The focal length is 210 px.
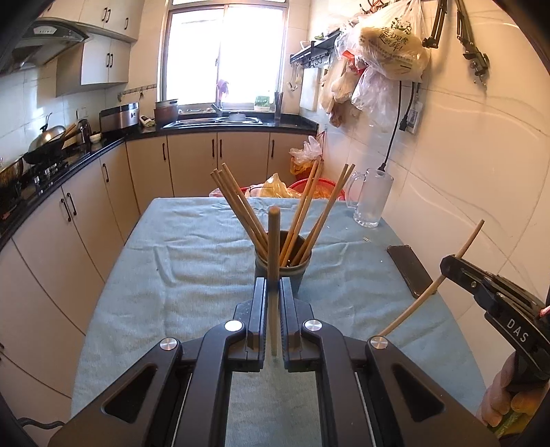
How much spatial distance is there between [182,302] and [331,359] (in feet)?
1.022

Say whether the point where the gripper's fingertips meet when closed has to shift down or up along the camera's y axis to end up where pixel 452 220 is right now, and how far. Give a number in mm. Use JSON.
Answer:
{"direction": "up", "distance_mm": 57}

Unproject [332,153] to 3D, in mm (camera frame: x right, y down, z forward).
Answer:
(352, -453, 1178)

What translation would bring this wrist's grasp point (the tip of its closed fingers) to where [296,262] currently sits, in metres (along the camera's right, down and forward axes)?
(0.034, 0.013, 0.174)

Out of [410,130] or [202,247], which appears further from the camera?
[410,130]

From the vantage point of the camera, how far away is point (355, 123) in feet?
2.922

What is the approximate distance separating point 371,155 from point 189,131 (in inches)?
45.21

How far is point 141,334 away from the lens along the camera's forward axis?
246 mm

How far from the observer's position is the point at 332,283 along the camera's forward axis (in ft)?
1.249

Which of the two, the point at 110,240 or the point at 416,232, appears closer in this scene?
the point at 416,232

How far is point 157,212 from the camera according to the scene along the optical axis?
0.508 metres

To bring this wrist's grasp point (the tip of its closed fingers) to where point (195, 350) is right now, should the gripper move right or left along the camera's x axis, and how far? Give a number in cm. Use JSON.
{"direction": "left", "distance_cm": 2.9}

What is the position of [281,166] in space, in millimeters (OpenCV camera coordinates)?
(56, -463, 1513)

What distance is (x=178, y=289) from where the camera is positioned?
0.331 metres

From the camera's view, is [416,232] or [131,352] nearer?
[131,352]

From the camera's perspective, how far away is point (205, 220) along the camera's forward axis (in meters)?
0.501

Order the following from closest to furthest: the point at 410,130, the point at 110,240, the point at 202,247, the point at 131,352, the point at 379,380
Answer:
1. the point at 379,380
2. the point at 131,352
3. the point at 202,247
4. the point at 410,130
5. the point at 110,240

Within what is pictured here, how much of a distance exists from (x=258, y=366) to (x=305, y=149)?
1.334m

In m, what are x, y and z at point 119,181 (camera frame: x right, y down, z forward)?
(-1.093, -0.336, 1.178)

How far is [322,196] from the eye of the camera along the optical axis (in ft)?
3.353

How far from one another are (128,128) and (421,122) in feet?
5.727

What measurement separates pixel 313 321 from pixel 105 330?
345 mm

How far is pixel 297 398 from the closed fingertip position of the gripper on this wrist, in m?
0.202

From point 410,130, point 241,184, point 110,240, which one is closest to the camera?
point 410,130

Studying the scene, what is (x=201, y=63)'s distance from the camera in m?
1.432

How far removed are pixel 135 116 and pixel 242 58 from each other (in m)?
1.078

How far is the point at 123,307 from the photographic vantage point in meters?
0.273
